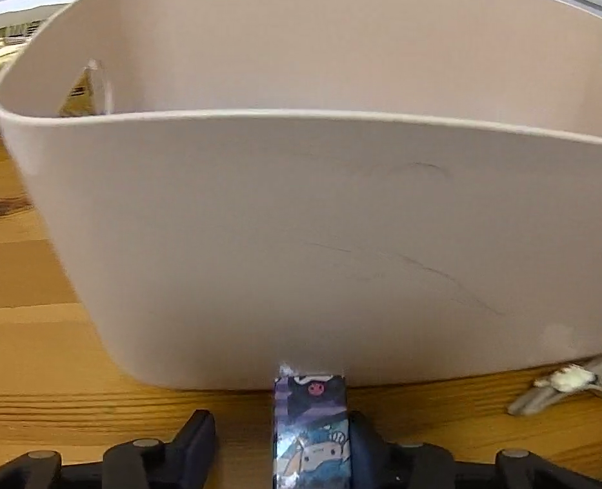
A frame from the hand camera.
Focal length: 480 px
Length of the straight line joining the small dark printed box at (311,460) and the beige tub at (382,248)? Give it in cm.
Approximately 6.0 centimetres.
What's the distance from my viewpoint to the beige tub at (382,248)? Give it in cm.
Approximately 10.5 centimetres.
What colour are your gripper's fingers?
Black
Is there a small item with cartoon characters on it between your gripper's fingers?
Yes, a small item printed with cartoon characters is between them.
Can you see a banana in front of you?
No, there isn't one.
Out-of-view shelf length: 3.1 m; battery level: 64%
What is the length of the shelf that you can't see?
3.1 m
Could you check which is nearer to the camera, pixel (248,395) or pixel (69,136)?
Pixel (69,136).
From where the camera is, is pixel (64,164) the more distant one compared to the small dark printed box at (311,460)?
No.
